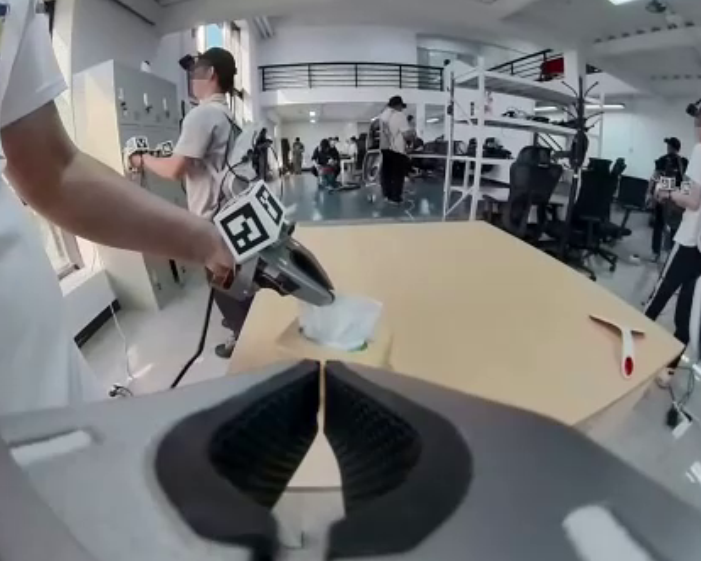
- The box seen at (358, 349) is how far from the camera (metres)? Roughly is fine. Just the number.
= 0.38
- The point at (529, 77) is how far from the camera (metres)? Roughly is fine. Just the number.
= 5.08
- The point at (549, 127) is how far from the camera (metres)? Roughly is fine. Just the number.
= 2.12
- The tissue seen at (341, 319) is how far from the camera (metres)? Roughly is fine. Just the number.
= 0.39
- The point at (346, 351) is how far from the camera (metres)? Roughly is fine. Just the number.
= 0.38
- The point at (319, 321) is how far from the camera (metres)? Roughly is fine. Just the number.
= 0.39
